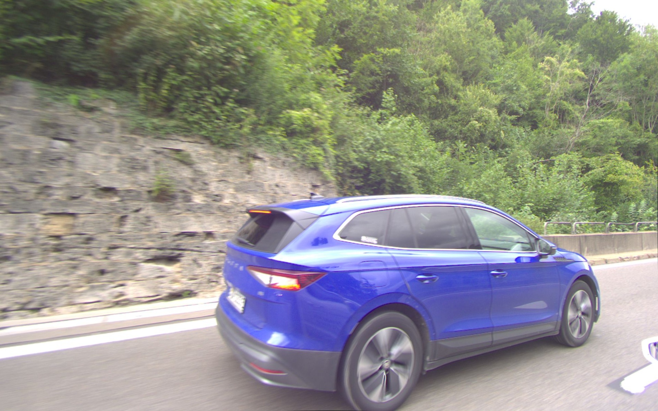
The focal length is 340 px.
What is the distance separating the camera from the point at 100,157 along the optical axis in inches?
220

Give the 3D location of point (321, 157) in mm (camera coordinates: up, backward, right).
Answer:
(1132, -7806, -222)

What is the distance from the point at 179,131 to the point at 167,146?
417 mm

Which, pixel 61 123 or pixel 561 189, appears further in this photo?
pixel 561 189

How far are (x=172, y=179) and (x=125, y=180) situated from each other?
2.36ft

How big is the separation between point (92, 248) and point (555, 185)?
71.7 feet

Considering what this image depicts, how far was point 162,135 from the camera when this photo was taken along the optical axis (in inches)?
244

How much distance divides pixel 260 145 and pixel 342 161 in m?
3.61

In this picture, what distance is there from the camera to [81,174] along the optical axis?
211 inches

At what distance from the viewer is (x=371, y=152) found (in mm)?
9988

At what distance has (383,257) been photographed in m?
2.57

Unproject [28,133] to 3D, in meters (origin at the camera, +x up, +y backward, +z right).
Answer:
(1.11, -5.21, -4.69)

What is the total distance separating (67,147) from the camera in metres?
5.40

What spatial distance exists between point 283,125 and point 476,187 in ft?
38.2

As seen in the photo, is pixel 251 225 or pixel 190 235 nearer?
pixel 190 235

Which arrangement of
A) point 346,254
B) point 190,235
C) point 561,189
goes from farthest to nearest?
point 561,189
point 346,254
point 190,235

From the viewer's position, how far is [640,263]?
9901 millimetres

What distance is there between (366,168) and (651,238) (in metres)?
13.8

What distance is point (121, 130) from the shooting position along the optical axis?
590cm

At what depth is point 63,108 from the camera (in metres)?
5.54

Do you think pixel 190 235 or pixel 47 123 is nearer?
pixel 190 235

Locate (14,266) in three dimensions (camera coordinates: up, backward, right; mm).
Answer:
(-769, -4600, -4320)

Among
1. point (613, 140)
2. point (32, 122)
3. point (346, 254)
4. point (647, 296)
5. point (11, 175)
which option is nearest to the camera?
point (346, 254)
